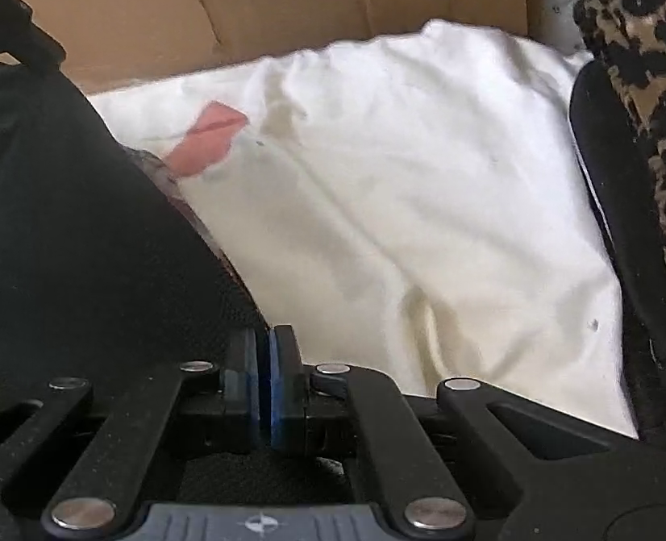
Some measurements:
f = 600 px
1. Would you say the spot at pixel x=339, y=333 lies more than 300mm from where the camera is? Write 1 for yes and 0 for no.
0
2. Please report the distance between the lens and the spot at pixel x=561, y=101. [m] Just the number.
0.283
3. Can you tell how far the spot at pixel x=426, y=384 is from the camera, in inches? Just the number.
7.8
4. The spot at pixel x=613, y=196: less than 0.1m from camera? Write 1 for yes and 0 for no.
0
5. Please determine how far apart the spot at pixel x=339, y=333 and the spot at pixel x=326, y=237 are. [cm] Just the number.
4.9
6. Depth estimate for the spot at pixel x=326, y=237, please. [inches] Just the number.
9.9
